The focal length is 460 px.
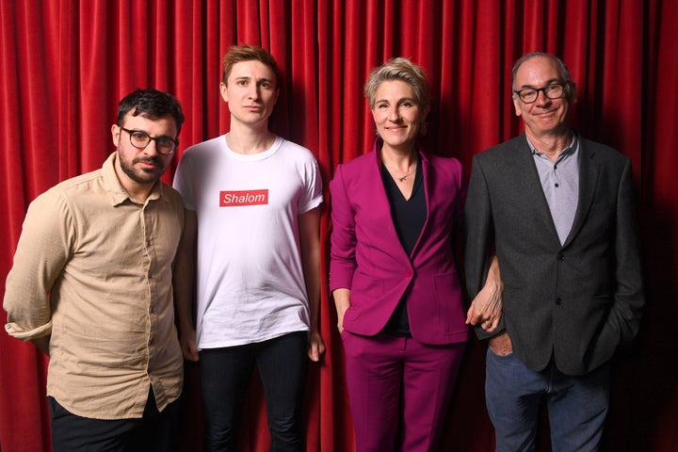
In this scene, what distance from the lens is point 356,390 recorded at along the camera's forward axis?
1745mm

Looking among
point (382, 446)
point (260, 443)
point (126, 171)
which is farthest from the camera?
point (260, 443)

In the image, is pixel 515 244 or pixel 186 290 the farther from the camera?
pixel 186 290

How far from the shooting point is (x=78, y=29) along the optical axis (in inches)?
81.5

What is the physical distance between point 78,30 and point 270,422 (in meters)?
1.90

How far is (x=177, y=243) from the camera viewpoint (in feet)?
5.53

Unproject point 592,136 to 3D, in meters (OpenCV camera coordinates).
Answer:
(1.10, -0.39, 2.01)

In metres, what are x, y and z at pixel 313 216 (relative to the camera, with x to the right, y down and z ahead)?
(-0.11, -0.04, 1.96)

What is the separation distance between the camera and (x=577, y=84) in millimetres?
1971

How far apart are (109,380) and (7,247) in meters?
1.08

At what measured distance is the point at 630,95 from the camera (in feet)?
6.39

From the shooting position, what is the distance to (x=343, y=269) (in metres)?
1.83

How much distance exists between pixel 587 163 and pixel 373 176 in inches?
28.0

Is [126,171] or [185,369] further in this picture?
[185,369]

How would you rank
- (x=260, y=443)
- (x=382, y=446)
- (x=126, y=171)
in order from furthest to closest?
(x=260, y=443) → (x=382, y=446) → (x=126, y=171)

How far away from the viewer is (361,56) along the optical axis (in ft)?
6.65

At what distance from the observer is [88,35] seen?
2051 millimetres

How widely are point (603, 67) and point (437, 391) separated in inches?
61.8

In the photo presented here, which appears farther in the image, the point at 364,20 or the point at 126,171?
the point at 364,20

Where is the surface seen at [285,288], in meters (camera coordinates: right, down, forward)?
(-0.21, 0.25, 1.82)

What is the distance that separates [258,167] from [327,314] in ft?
2.33

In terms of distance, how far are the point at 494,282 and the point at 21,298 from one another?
1561mm

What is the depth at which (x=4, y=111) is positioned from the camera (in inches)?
82.3
